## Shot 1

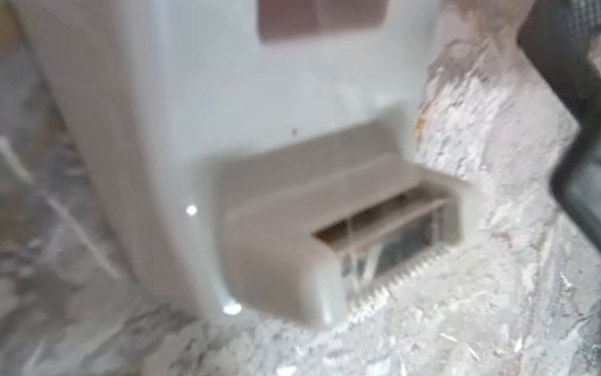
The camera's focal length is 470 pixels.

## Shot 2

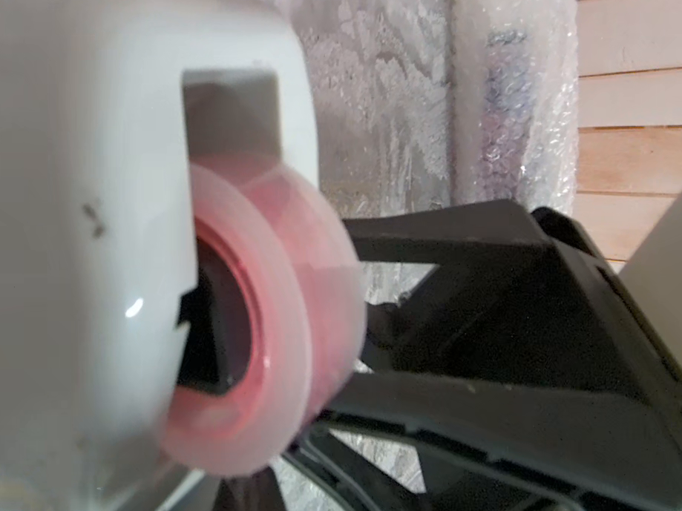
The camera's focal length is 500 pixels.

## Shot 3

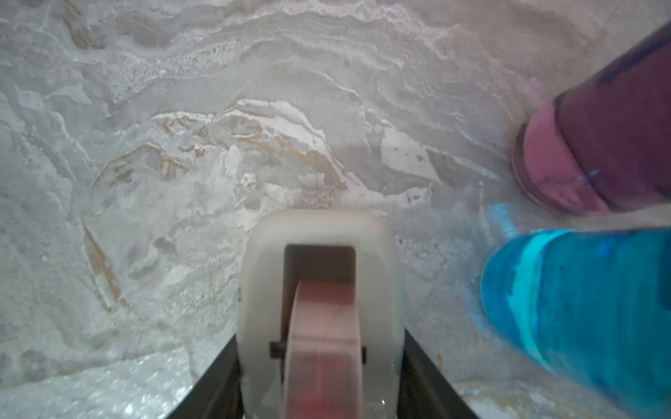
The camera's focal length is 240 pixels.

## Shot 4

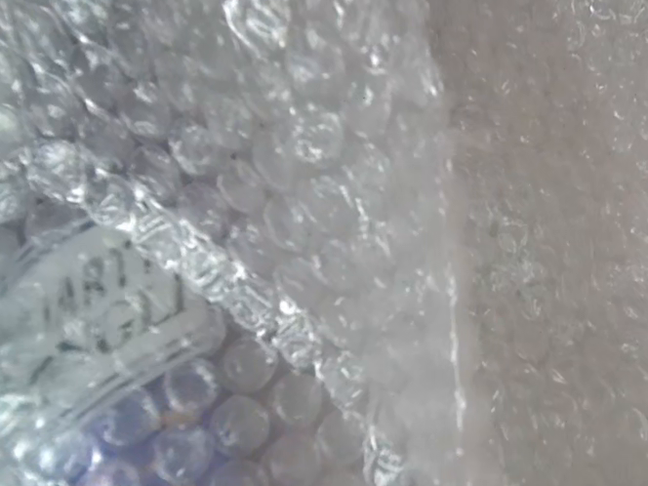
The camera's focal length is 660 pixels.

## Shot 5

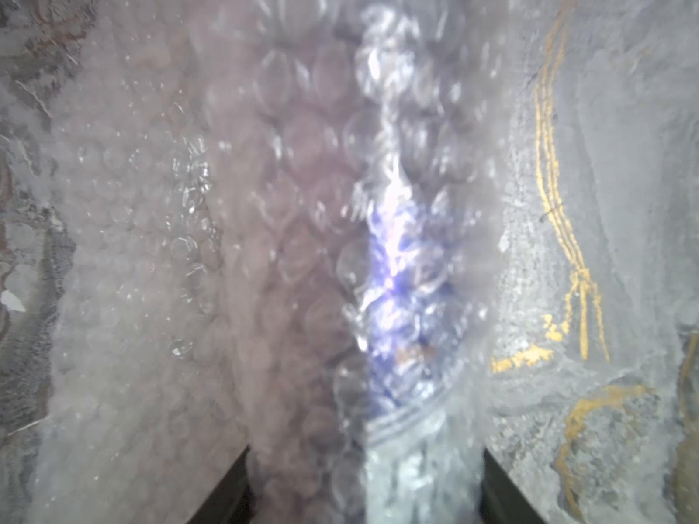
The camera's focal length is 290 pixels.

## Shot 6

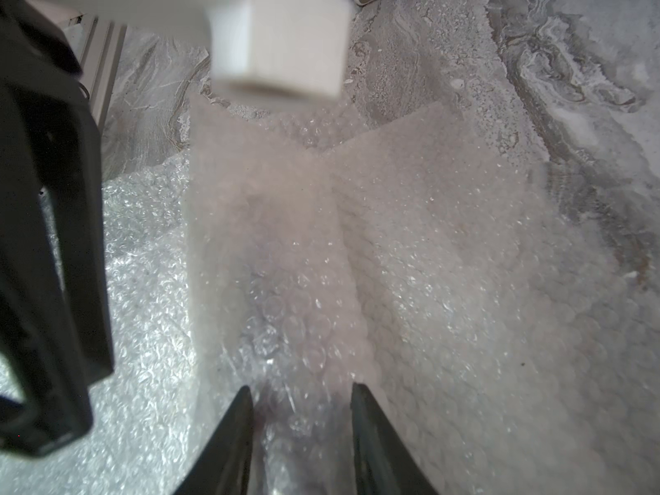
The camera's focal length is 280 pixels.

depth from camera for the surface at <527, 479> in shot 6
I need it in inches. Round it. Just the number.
5
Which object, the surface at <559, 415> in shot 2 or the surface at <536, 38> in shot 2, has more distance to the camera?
surface at <536, 38> in shot 2
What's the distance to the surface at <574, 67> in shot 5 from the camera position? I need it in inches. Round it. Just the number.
4
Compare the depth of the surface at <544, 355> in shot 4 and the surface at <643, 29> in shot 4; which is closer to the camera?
surface at <544, 355> in shot 4
